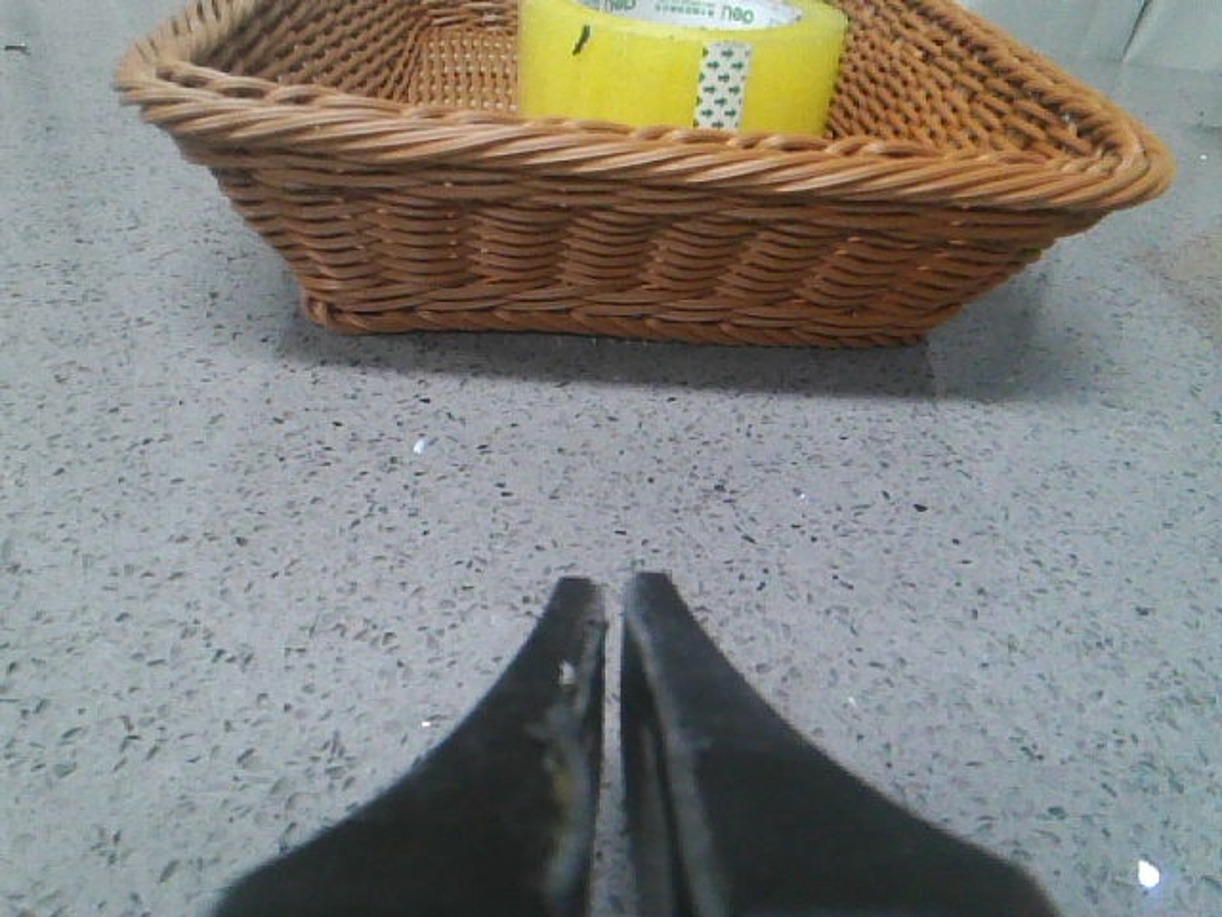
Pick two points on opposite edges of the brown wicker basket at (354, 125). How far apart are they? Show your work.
True size ≈ 21.1 cm
Opposite edges: (214, 172), (1171, 172)
Apparent size = 1171 - 214 = 957 px
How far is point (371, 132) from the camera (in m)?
0.19
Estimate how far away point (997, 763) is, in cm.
15.9
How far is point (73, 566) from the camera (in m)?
0.18
